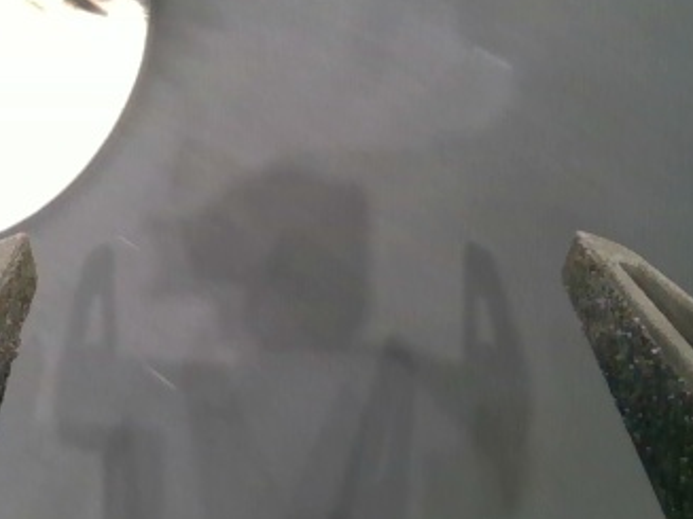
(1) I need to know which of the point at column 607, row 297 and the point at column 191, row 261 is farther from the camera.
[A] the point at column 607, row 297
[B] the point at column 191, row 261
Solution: B
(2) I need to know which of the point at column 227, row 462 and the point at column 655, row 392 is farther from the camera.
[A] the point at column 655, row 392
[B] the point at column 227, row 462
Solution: B
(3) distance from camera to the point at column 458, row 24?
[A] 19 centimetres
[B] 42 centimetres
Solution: A
